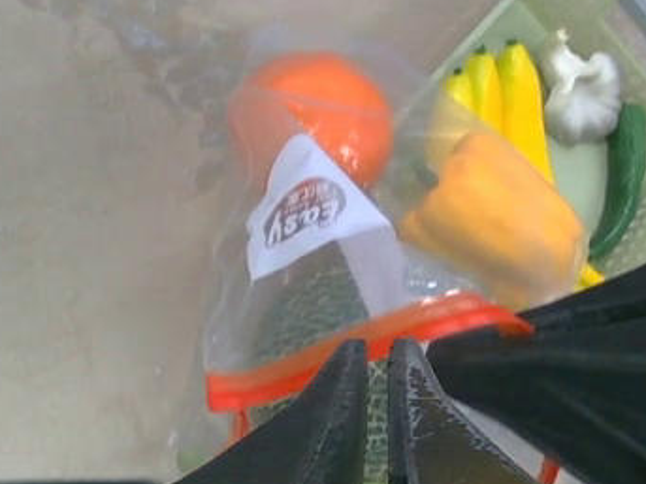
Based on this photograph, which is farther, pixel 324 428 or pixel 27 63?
pixel 27 63

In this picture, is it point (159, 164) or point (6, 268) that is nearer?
point (6, 268)

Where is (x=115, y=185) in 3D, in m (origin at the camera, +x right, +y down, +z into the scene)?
(-0.113, -0.031, 0.420)

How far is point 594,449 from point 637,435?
0.017 meters

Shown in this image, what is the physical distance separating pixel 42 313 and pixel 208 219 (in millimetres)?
101

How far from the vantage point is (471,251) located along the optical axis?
35.1 cm

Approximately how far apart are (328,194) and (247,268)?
0.107 ft

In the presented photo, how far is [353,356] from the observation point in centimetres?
13.4

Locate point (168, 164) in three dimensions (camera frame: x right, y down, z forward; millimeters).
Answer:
(-87, -44, 435)

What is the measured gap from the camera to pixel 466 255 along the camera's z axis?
0.353m

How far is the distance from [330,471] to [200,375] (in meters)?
0.331

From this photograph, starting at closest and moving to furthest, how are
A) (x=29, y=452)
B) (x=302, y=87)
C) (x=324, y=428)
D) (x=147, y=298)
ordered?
(x=324, y=428), (x=302, y=87), (x=29, y=452), (x=147, y=298)

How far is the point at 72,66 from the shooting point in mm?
426

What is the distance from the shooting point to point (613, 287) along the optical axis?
190 mm

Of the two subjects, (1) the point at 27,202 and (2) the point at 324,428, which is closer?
(2) the point at 324,428

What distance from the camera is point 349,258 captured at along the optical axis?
205 mm

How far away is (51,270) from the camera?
1.301ft

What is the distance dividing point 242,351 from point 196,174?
241 mm

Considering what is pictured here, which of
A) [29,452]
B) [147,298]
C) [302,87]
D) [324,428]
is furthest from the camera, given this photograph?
[147,298]

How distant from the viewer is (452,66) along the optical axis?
43.2 cm

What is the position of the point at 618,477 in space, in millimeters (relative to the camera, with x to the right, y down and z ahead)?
(82, 66, 195)

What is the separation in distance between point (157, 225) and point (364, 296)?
0.245m

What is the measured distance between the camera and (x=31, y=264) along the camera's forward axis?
15.48 inches
